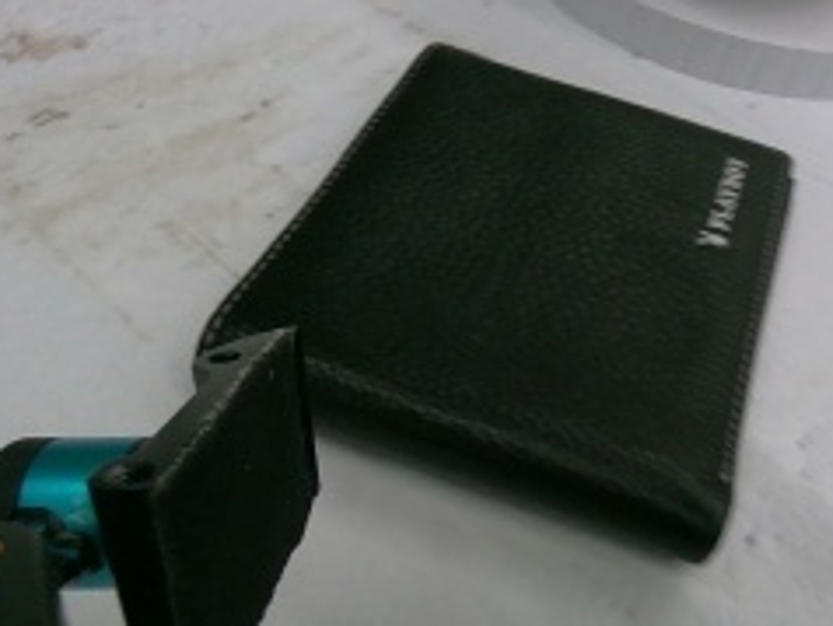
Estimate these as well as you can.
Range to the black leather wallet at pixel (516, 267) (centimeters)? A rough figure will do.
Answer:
It's roughly 15 centimeters from the lens.
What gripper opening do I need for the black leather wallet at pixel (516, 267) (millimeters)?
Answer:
About 94 millimeters.
